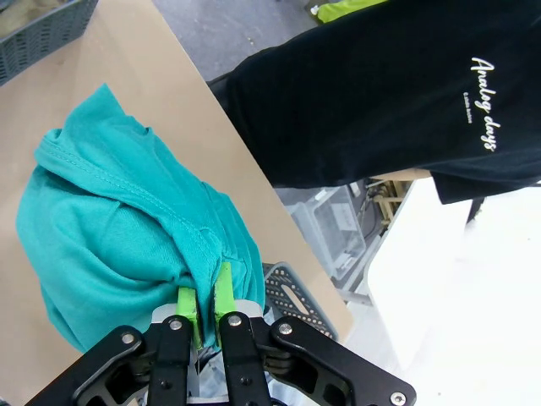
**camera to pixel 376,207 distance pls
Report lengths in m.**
Approx. 2.434 m.

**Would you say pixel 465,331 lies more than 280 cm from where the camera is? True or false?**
False.

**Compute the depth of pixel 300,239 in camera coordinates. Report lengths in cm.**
Approx. 61.4 cm.

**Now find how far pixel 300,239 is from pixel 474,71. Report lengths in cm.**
Approx. 43.9 cm.

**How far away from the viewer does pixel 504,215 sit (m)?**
Approx. 2.019 m.

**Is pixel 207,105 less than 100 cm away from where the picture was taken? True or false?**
True.

